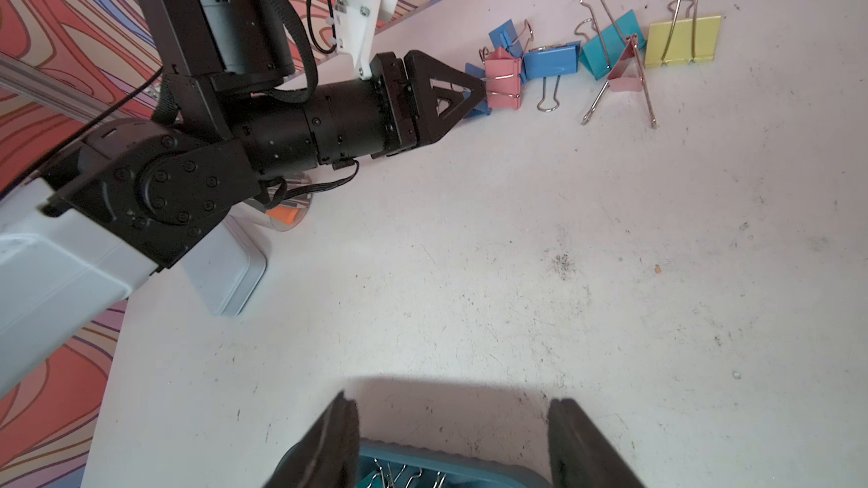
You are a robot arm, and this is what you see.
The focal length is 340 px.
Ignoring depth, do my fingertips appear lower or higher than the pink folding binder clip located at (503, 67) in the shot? In the shot, the fingertips appear lower than the pink folding binder clip located at (503, 67).
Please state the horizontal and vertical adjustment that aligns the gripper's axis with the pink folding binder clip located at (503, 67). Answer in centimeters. Move 3.9 centimeters to the right and 7.3 centimeters up.
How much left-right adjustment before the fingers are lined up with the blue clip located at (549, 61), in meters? Probably 0.088 meters to the right.
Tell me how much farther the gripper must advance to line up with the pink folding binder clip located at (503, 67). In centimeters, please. 30.1 centimeters from the fingertips.
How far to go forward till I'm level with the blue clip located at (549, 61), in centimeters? Roughly 31.2 centimeters ahead of the tips.
